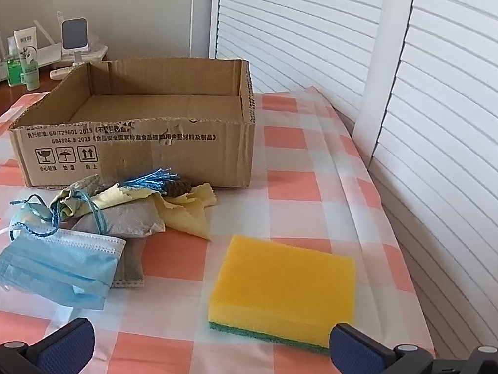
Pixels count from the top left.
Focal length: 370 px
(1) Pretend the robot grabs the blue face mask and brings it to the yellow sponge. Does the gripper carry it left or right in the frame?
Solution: Right.
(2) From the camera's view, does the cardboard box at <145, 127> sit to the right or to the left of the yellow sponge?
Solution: Left.
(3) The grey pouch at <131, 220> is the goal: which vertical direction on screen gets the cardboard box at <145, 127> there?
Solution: Down.
